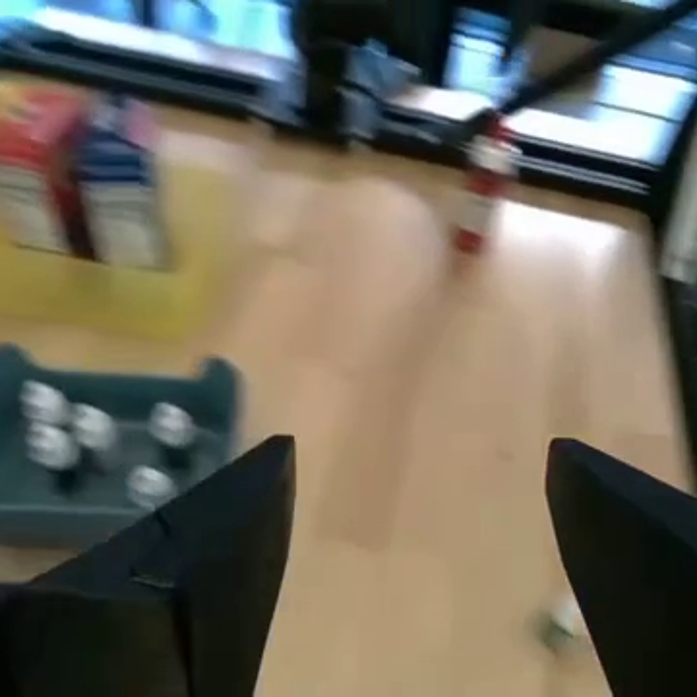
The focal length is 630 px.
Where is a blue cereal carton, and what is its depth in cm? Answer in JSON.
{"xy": [117, 165], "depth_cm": 38.3}
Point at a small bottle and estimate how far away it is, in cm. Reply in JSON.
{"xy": [173, 428], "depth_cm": 34.8}
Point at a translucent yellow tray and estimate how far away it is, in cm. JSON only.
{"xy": [10, 279], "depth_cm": 41.5}
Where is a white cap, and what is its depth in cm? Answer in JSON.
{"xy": [49, 442], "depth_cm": 33.1}
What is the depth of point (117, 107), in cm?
40.3
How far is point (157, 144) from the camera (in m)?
0.62
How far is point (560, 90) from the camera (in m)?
0.58
